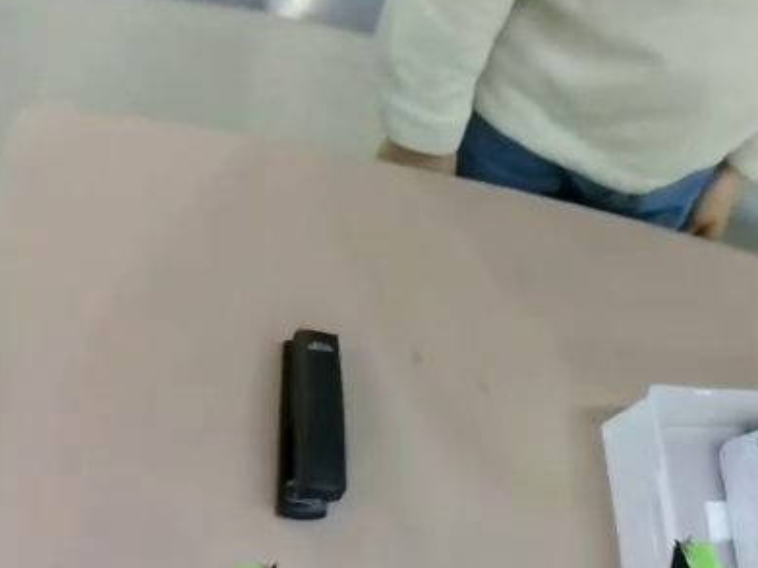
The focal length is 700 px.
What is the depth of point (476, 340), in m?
0.546
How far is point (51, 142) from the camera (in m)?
0.447
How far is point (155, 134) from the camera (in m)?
0.486
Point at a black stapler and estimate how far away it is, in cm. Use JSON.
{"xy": [314, 429], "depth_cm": 41.1}
